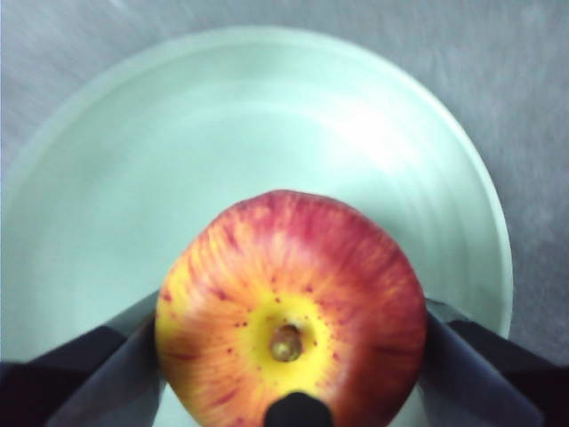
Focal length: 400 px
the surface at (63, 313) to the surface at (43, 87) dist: 131 mm.
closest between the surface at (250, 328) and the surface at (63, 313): The surface at (250, 328).
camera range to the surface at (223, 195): 187 mm.
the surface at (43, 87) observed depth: 226 mm.
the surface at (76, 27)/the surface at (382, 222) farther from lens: The surface at (76, 27).
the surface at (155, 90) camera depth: 210 mm.
